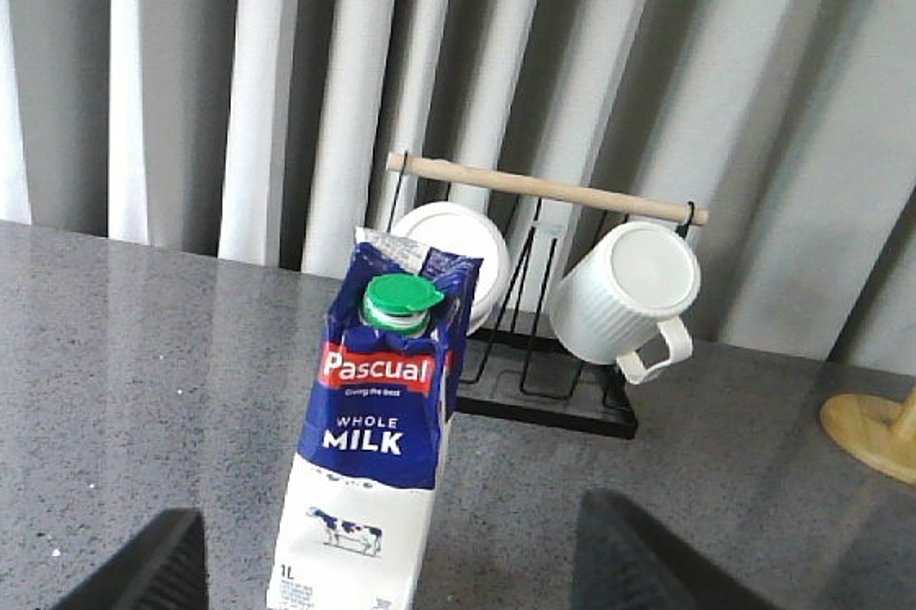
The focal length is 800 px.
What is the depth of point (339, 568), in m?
0.406
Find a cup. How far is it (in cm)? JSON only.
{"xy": [625, 295], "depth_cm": 56.1}
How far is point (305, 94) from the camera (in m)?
0.751
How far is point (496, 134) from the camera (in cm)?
73.5
